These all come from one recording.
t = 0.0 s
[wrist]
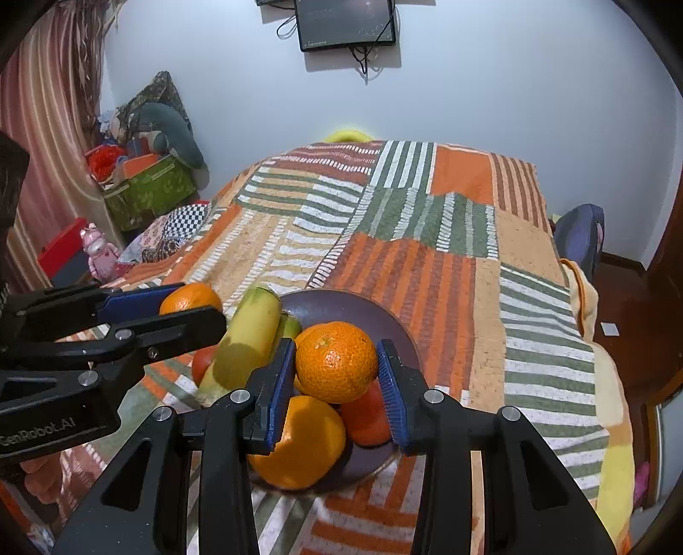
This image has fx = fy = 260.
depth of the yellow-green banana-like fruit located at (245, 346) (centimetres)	17.4
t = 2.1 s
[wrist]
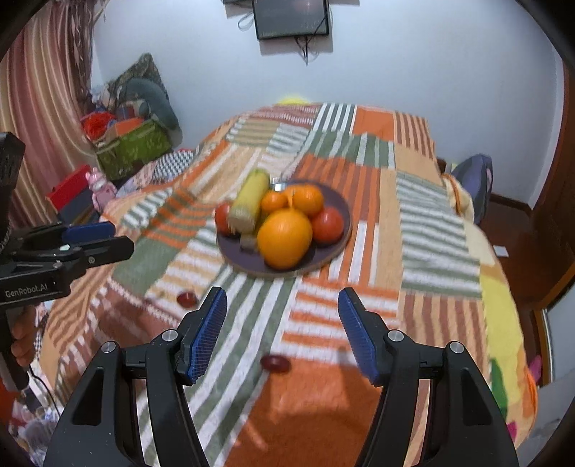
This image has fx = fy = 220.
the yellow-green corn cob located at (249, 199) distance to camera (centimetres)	26.8
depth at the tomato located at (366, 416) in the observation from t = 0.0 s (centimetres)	15.1
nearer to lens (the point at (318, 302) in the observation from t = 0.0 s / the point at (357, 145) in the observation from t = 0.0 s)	point at (318, 302) in the observation from t = 0.0 s
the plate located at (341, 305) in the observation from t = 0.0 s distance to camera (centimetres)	25.4
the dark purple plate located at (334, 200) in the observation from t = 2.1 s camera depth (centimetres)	32.5
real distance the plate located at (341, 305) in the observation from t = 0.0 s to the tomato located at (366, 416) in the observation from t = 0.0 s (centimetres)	12.1
